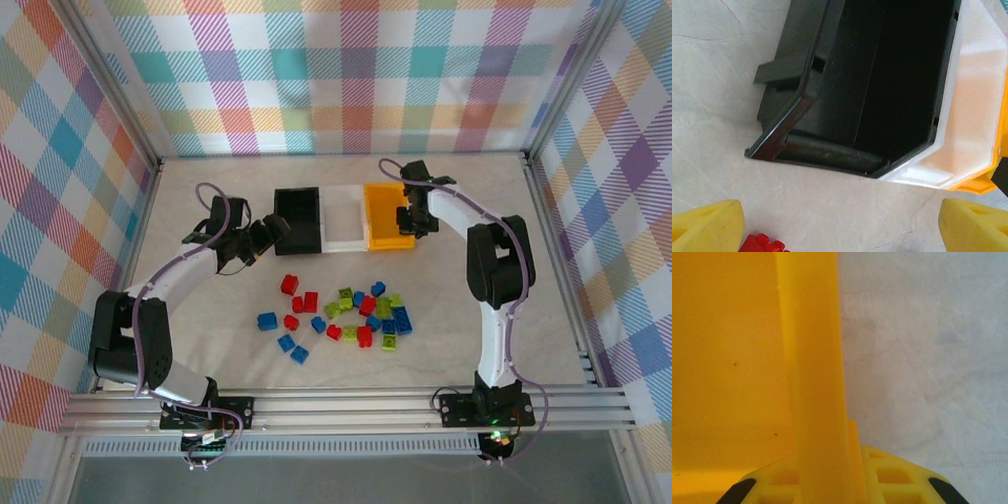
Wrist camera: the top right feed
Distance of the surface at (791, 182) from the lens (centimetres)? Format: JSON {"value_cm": 20.3}
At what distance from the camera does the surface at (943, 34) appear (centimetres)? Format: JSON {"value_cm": 18.9}
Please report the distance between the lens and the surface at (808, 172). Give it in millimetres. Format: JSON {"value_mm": 212}
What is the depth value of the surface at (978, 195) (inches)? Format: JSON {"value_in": 17.6}
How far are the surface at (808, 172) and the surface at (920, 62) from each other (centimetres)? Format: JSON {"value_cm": 13.2}
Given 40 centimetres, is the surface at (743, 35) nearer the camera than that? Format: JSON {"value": true}
